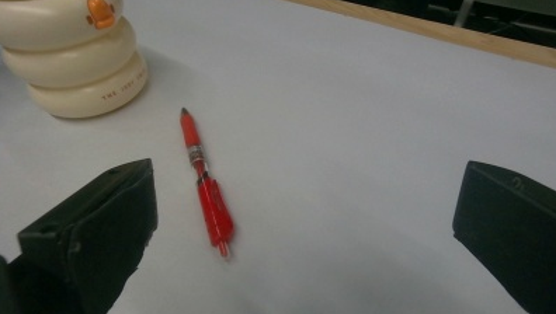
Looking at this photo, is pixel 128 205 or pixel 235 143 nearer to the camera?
pixel 128 205

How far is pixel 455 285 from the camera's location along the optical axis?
167 millimetres

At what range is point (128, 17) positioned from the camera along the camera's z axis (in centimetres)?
42.4

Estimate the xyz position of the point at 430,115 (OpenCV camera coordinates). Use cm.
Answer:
(13.2, -3.6, 26.4)

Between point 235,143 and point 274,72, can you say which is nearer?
point 235,143

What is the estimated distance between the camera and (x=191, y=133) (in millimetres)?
241

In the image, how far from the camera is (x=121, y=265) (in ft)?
0.23

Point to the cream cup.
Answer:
(66, 55)

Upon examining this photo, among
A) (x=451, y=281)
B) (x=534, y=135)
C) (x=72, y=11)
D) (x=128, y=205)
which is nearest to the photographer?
(x=128, y=205)

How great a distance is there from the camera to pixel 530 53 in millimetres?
368

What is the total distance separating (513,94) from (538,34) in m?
1.76

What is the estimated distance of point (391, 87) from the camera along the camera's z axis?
0.29 metres

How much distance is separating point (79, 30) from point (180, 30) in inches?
7.49

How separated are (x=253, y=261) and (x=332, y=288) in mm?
47

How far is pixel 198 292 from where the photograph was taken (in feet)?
0.55

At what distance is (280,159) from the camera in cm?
23.4

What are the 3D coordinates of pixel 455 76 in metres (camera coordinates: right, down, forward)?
(0.177, -0.081, 0.305)

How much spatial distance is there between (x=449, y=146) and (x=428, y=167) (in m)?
0.03
